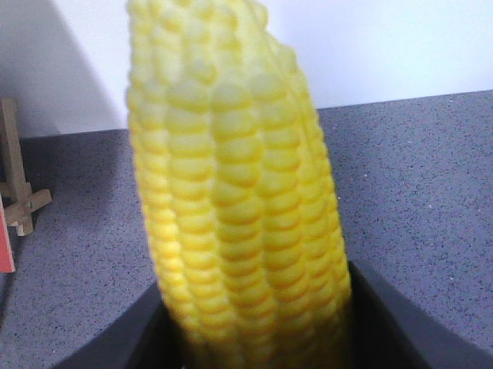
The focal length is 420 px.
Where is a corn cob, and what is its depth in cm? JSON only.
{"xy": [243, 221], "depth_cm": 8.2}
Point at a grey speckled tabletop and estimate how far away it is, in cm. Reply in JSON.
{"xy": [443, 179], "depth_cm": 46.9}
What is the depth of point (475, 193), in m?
0.454
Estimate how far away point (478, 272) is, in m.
0.412
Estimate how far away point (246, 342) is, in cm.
8.9
